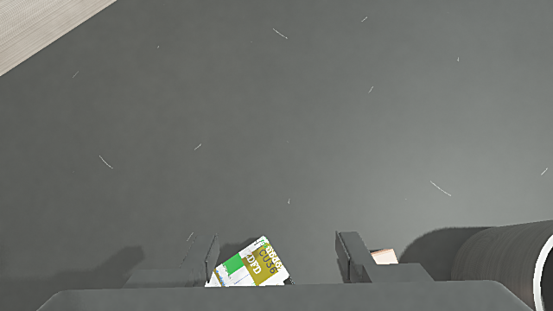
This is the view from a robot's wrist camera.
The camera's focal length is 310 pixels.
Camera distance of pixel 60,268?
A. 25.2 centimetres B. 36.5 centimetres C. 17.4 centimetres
A. 25.2 centimetres
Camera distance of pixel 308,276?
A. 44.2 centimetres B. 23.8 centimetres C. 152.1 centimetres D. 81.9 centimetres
B. 23.8 centimetres
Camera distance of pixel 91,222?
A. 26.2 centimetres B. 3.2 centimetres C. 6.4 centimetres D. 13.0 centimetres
A. 26.2 centimetres
